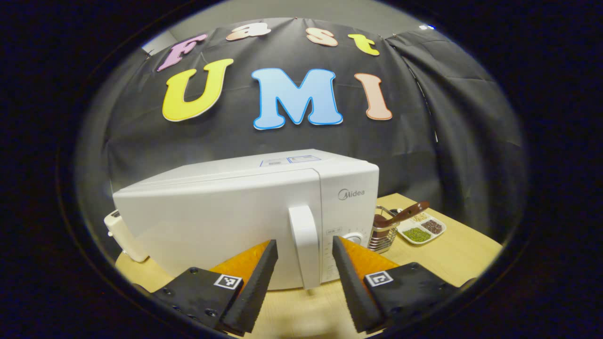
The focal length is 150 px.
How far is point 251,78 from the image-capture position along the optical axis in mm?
494

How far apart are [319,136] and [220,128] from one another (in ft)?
1.293

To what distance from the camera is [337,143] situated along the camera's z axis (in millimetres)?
597

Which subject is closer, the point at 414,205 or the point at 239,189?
the point at 239,189

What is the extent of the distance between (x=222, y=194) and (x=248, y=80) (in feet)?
1.967

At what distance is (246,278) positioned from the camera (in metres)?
0.069

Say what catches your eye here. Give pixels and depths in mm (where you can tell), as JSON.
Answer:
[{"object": "brown-handled utensil", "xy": [403, 214], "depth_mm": 217}, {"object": "wire basket", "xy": [382, 236]}, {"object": "small white appliance", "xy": [123, 236]}, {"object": "white microwave oven", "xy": [225, 216], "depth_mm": 139}, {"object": "wooden table", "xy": [452, 254]}]

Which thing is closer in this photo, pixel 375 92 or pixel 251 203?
pixel 251 203

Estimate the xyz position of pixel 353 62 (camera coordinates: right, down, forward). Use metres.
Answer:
(0.281, -0.680, 0.578)

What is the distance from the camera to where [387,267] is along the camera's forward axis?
7.3 cm

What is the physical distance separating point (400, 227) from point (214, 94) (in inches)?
34.35

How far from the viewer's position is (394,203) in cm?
55.0

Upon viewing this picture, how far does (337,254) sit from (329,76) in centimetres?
74.7

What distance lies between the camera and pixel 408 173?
0.673m

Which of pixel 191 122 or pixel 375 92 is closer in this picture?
pixel 191 122

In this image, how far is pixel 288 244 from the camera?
0.166 m

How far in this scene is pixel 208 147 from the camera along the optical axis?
1.635ft

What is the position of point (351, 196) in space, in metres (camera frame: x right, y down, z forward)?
(0.057, 0.032, 0.164)
